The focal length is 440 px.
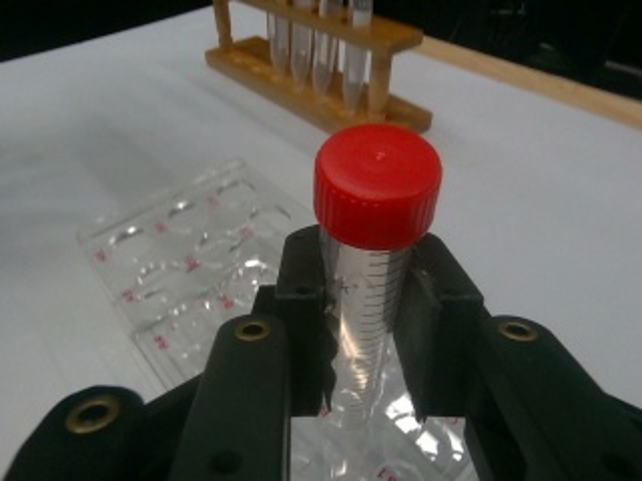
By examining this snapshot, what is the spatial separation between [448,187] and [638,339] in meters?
0.141

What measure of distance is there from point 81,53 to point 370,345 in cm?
53.7

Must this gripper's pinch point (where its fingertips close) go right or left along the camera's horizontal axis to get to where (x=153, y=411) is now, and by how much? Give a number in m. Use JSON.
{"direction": "left", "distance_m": 0.032}

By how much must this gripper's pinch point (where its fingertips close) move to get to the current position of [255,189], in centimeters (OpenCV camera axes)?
(-3.6, -2.9, 8.0)

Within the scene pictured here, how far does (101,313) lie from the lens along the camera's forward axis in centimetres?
22.9

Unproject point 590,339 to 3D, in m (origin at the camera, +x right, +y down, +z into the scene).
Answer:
(0.133, 0.049, 0.216)

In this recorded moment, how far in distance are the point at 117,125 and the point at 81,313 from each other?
0.200m

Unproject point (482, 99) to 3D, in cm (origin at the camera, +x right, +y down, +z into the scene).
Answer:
(14.6, -12.8, 39.6)

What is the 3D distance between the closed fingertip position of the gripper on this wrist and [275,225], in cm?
6.9

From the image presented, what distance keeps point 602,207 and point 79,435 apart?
0.322 metres

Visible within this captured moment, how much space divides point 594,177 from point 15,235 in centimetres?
39.3

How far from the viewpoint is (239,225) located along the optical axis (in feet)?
0.572

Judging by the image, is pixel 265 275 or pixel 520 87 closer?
pixel 265 275

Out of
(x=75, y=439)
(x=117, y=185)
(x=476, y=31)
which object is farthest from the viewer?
(x=476, y=31)

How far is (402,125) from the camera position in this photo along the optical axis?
34.0 cm

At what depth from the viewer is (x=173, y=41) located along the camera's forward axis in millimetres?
507

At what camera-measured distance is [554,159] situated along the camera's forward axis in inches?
12.91

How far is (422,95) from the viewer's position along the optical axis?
15.88 inches

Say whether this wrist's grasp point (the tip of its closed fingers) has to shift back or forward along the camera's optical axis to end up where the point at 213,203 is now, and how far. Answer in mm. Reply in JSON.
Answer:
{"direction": "forward", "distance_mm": 72}

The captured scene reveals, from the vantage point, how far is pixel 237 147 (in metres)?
0.341

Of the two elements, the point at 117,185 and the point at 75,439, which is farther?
the point at 117,185

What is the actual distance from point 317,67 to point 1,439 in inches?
12.00

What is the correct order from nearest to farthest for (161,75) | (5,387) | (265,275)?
(265,275) < (5,387) < (161,75)

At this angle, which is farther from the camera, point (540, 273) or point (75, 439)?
point (540, 273)

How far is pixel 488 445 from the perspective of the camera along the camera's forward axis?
0.222ft

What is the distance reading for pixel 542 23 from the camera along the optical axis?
6.035 feet

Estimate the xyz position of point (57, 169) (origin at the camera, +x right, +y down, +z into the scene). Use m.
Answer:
(-0.197, -0.053, 0.322)
